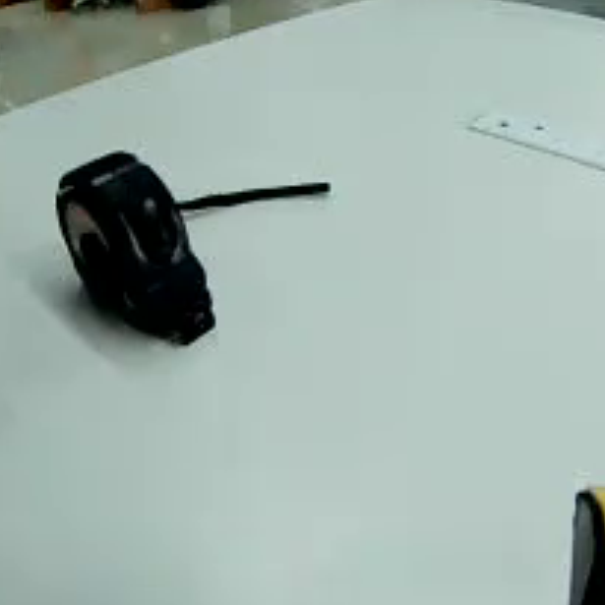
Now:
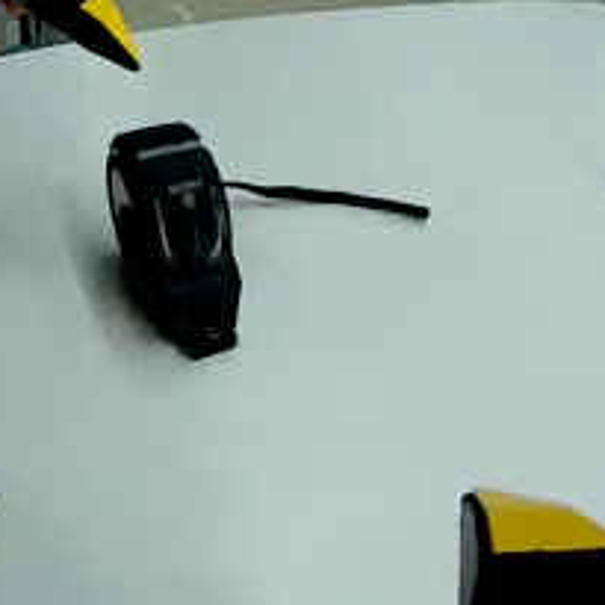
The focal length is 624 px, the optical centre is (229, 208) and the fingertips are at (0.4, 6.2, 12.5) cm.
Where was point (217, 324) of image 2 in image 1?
[197, 308]
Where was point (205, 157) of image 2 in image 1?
[148, 172]
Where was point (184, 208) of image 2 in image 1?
[147, 213]
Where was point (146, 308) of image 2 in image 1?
[124, 314]
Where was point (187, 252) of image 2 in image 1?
[157, 252]
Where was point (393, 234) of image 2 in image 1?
[309, 211]
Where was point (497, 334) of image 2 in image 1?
[423, 260]
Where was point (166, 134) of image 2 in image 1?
[110, 162]
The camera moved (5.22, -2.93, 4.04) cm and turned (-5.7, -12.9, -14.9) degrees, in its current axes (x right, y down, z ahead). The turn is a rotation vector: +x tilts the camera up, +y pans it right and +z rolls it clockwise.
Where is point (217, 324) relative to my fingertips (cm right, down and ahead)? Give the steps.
Same point in image 1: (197, 308)
Lens distortion: small
Corrected for the turn = (197, 308) rotated by (5.7, 12.9, 14.9) degrees = (320, 253)
Disparity in x = 320 - 217 = 103 px
Pixels from centre = 320 - 229 = 91 px
Depth = (focal length * move right - pixels from centre * move ahead) / disparity = (624 * 5.22 - 91 * 4.04) / 103 = (3257.28 - 367.64) / 103 = 2889.64 / 103 = 28.1 cm
Right of the camera = (x - centre x) * depth / focal length = (217 - 229) * 28.1 / 624 = -0.5 cm
Down from the camera = (y - centre y) * depth / focal length = (324 - 208) * 28.1 / 624 = 5.2 cm
Offset = (right, down, depth) - fingertips = (-0.5, 5.2, 28.1) - (0.4, 6.2, 12.5) = (-0.9, -1.0, 15.6) cm
Is that point where the fingertips would close? no
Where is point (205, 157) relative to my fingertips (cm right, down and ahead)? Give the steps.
Same point in image 1: (148, 172)
Lens distortion: small
Corrected for the turn = (148, 172) rotated by (5.7, 12.9, 14.9) degrees = (308, 108)
Disparity in x = 308 - 205 = 103 px
Pixels from centre = 308 - 229 = 79 px
Depth = (focal length * move right - pixels from centre * move ahead) / disparity = (624 * 5.22 - 79 * 4.04) / 103 = (3257.28 - 319.16) / 103 = 2938.12 / 103 = 28.5 cm
Right of the camera = (x - centre x) * depth / focal length = (205 - 229) * 28.5 / 624 = -1.1 cm
Down from the camera = (y - centre y) * depth / focal length = (157 - 208) * 28.5 / 624 = -2.3 cm
Offset = (right, down, depth) - fingertips = (-1.1, -2.3, 28.5) - (0.4, 6.2, 12.5) = (-1.5, -8.5, 16.0) cm
Is that point where the fingertips would close? no
